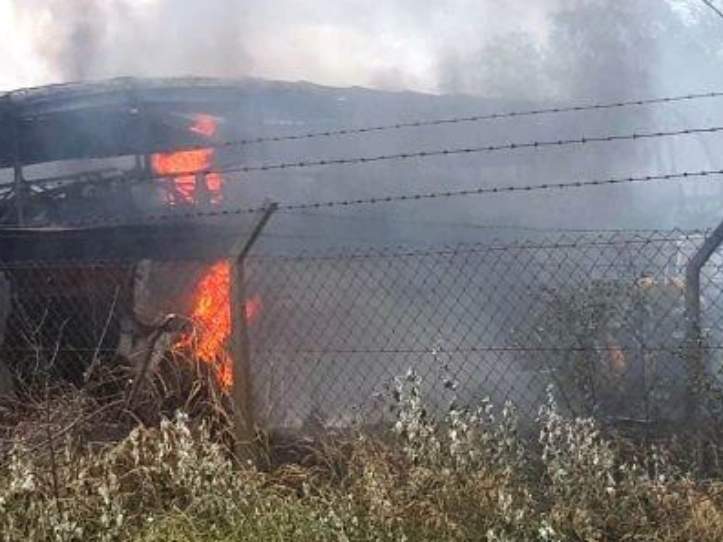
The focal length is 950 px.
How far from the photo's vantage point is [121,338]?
788cm

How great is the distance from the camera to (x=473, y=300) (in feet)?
35.9

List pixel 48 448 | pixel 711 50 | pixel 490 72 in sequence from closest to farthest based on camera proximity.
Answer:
pixel 48 448
pixel 490 72
pixel 711 50

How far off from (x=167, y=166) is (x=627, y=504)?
9379 millimetres

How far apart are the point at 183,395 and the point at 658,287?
4023mm

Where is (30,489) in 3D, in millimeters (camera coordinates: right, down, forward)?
(-1540, 1019, 4318)

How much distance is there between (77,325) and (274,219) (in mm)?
3219

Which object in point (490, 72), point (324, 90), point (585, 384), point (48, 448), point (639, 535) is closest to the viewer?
point (639, 535)

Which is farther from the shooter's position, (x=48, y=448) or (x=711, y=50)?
(x=711, y=50)

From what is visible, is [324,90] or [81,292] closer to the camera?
[81,292]

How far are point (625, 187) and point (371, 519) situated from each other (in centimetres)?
1453

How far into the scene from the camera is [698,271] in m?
5.66

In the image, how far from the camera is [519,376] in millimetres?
8415

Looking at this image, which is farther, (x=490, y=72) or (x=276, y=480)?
(x=490, y=72)

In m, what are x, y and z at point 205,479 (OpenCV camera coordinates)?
(-0.75, 1.00, 4.52)

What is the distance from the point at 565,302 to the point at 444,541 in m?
3.64

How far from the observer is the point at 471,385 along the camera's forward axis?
8.73 meters

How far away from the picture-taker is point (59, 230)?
8333mm

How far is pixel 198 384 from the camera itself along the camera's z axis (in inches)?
217

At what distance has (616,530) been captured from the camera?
4050 mm

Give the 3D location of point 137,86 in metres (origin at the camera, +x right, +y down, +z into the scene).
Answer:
(-2.40, -1.98, 10.02)

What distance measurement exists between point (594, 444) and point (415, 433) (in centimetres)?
85

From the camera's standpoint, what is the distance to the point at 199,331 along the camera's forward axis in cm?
615
